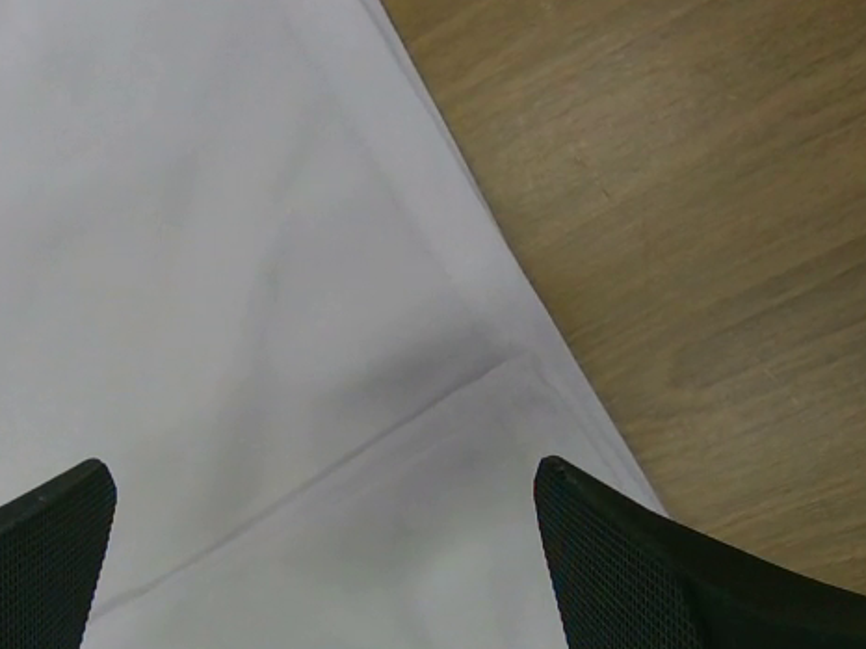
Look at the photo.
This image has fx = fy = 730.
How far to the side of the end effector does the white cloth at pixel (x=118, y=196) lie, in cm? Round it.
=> 6 centimetres to the left
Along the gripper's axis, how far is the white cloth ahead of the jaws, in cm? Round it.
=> roughly 11 centimetres
